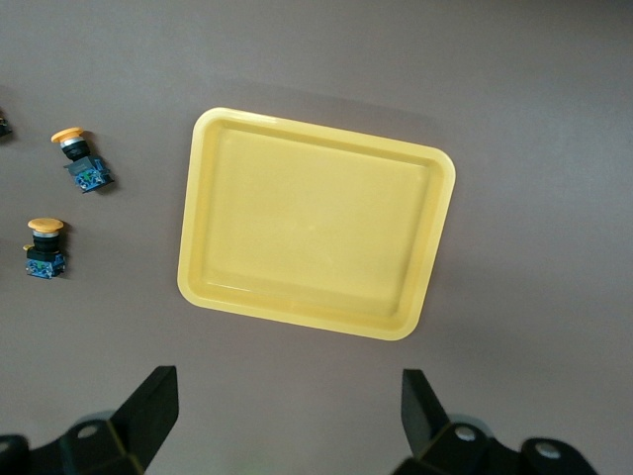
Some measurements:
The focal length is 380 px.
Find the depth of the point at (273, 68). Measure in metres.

Around 0.480 metres

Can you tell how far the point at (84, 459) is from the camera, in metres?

Around 0.095 metres

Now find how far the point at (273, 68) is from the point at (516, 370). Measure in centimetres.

Around 54.8 centimetres

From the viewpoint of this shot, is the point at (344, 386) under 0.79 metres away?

Yes

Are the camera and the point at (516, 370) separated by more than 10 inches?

Yes

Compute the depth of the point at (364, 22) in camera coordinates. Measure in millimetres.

Around 465 millimetres

